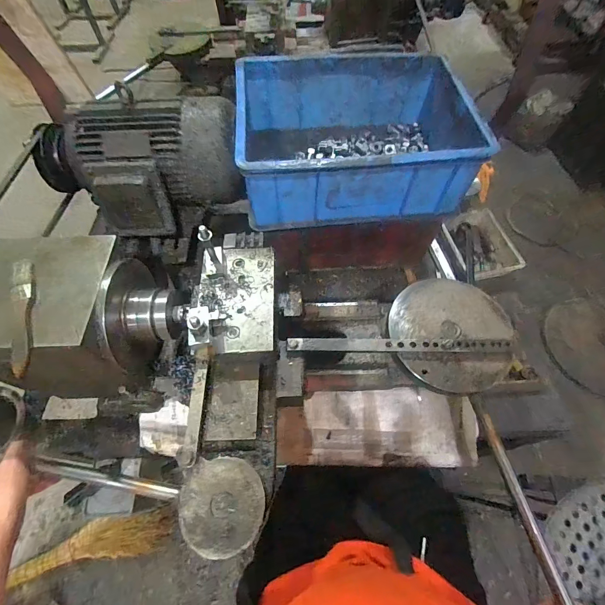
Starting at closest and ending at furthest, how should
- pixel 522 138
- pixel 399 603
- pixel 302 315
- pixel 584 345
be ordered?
pixel 399 603, pixel 302 315, pixel 584 345, pixel 522 138

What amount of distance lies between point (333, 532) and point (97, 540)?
968 mm

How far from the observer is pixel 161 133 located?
0.591 m

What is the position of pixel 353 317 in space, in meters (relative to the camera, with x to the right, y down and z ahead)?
(0.089, 0.026, 0.582)

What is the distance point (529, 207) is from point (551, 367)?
0.859m

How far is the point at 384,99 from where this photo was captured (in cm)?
72.2

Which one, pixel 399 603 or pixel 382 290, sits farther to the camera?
pixel 382 290

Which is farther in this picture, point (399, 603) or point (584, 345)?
point (584, 345)

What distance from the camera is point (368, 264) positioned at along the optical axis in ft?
2.440

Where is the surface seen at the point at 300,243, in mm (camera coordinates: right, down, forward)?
(-3, -117, 664)

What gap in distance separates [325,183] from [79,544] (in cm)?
135.5

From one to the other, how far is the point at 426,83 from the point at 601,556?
0.875 meters

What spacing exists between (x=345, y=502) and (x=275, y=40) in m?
1.253

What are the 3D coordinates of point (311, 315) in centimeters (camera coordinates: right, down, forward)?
(1.5, 2.2, 57.9)

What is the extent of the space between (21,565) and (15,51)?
1.416 metres

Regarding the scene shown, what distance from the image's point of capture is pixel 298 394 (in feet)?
1.616

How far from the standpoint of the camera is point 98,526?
43.80 inches

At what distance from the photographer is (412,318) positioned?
54.4 cm

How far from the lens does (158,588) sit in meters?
1.058

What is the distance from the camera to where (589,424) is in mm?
1282

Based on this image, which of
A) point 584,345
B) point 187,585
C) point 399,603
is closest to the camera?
point 399,603

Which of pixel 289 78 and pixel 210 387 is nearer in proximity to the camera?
pixel 210 387

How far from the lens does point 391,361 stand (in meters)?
0.548
